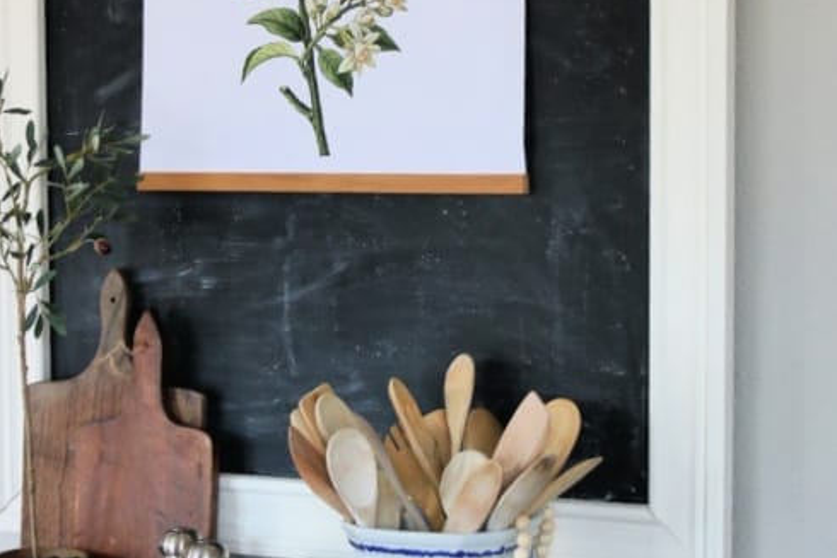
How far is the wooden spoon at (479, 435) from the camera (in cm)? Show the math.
Edge pixels: (486, 409), (473, 450)
Physical span parallel to the image plane ≈ 3.8 cm
Span in the image = √((486 − 473)² + (450 − 409)²) = 43 px
Focal length ≈ 1890 px
Depth = focal length × physical span ÷ span in the image = 1890 × 3.8 ÷ 43 = 167.0 cm
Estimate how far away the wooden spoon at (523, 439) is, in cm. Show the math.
Edge pixels: (547, 407), (503, 480)
Physical span parallel to the image plane ≈ 7.0 cm
Span in the image = √((547 − 503)² + (480 − 407)²) = 85 px
Depth = focal length × physical span ÷ span in the image = 1890 × 7.0 ÷ 85 = 155.6 cm
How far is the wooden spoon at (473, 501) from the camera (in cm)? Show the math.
Edge pixels: (493, 459), (456, 533)
Physical span parallel to the image plane ≈ 6.6 cm
Span in the image = √((493 − 456)² + (533 − 459)²) = 83 px
Depth = focal length × physical span ÷ span in the image = 1890 × 6.6 ÷ 83 = 150.3 cm
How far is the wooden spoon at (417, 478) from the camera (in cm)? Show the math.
Edge pixels: (385, 434), (442, 526)
Physical span parallel to the image plane ≈ 9.0 cm
Span in the image = √((442 − 385)² + (526 − 434)²) = 108 px
Depth = focal length × physical span ÷ span in the image = 1890 × 9.0 ÷ 108 = 157.5 cm
